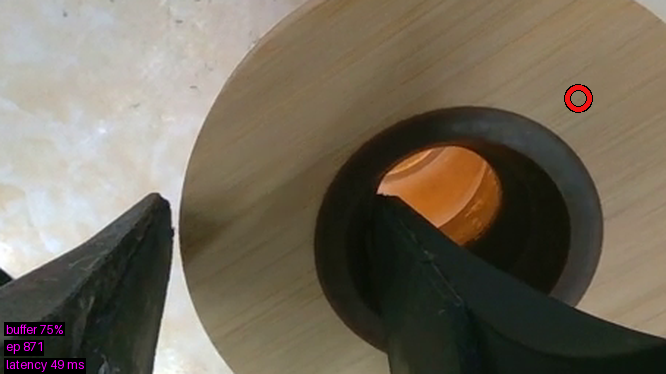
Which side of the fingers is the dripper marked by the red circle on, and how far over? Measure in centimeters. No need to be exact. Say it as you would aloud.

Six centimetres to the right

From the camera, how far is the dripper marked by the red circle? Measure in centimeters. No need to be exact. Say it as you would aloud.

Twelve centimetres

